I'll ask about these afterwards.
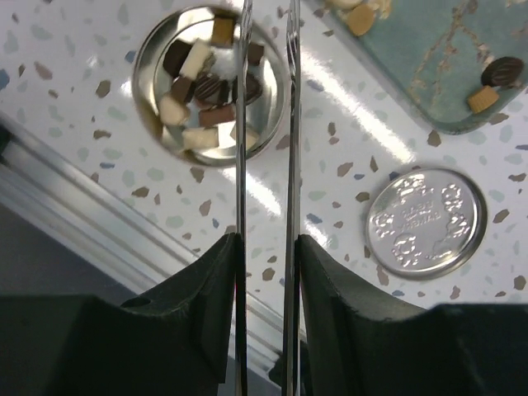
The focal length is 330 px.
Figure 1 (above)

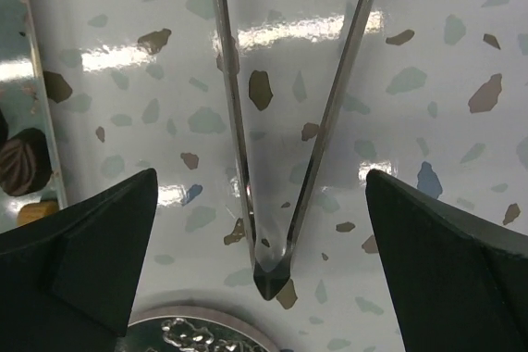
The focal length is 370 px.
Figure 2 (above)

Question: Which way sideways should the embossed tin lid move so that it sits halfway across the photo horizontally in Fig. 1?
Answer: left

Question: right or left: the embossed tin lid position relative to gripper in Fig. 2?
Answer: left

